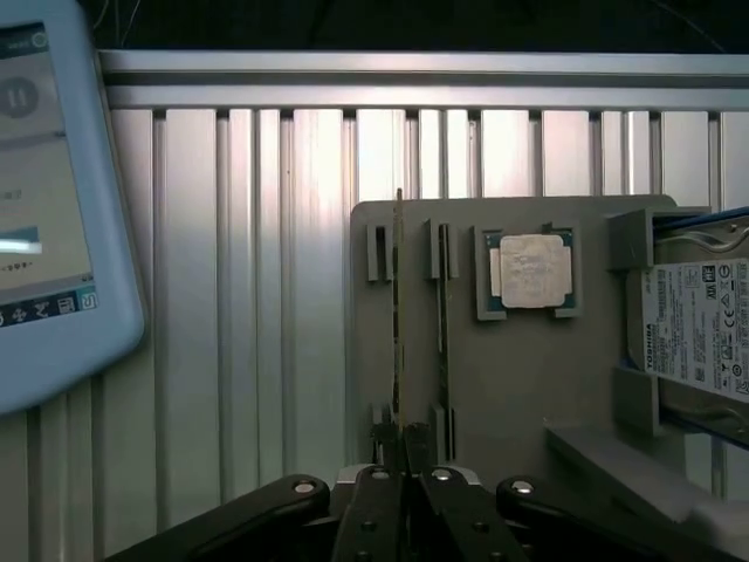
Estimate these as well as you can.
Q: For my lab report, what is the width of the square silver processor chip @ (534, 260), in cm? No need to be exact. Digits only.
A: 4
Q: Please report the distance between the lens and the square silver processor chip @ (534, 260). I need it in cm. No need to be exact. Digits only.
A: 27
